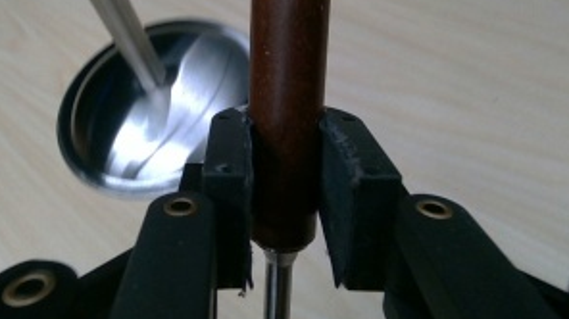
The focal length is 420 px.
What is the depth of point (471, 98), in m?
0.24
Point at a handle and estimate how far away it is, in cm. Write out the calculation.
Pixel: (291, 60)
Endpoints: (251, 64), (326, 66)
Size in the image = sqrt((326 - 251)^2 + (66 - 64)^2) = 75 px
Actual size ≈ 1.5 cm
Depth = focal length * actual size / size in the image = 420 * 1.5 / 75 = 8.4 cm
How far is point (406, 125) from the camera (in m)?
0.24
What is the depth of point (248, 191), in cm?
7.2
